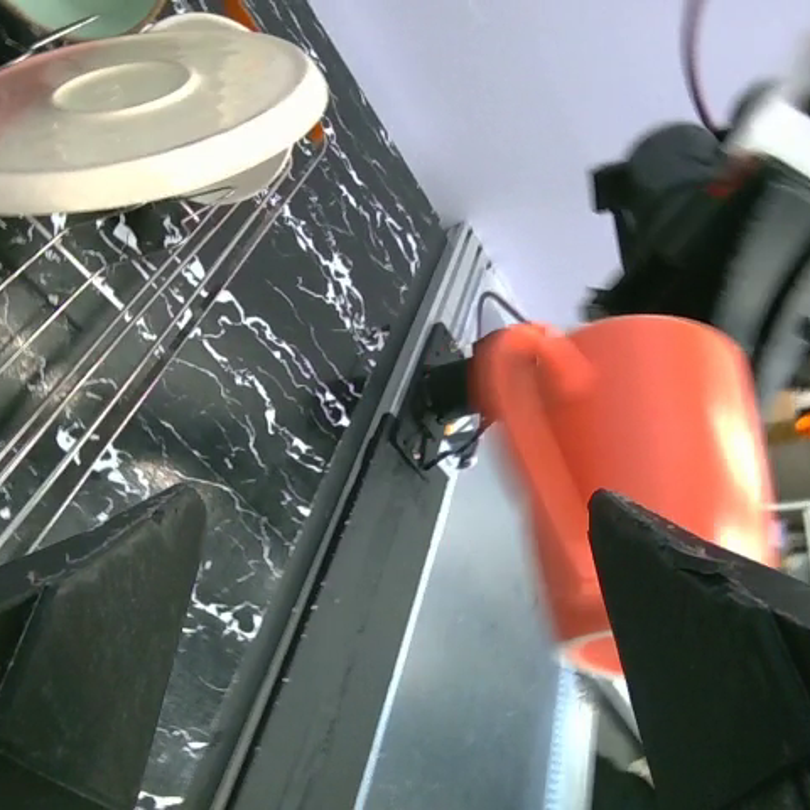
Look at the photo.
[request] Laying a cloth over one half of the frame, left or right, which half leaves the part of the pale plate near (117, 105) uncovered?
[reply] right
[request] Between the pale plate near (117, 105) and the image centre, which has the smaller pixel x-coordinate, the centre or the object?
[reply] the object
